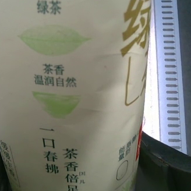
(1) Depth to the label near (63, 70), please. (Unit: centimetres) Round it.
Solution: 6 centimetres
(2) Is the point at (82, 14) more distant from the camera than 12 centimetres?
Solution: Nope
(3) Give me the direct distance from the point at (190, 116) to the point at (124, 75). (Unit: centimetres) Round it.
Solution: 35 centimetres
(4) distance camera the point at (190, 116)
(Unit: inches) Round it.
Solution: 15 inches
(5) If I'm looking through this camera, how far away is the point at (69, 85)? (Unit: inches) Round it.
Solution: 2 inches
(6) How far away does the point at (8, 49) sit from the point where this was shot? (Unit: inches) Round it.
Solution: 2 inches
